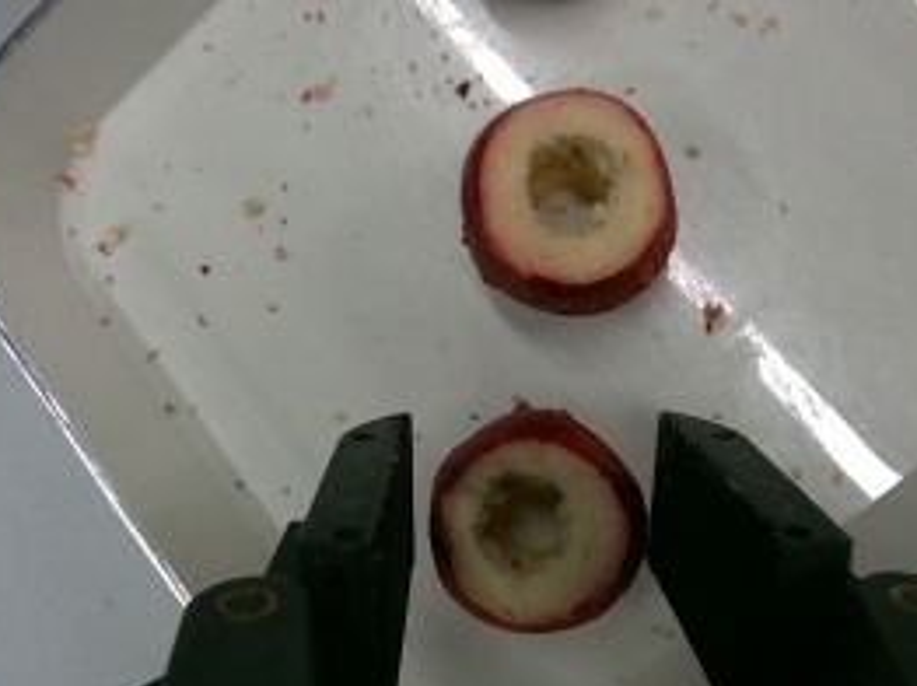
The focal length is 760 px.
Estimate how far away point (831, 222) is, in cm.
11.0
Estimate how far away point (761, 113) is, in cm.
11.3
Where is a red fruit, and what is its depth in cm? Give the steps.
Location: (565, 190)
Opposite edges: (568, 92), (568, 313)
Span in pixels = 313 - 92 = 221 px
True span ≈ 2.9 cm
Depth = focal length · true span / span in pixels = 760 · 2.9 / 221 = 10.0 cm
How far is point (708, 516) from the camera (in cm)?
8.0
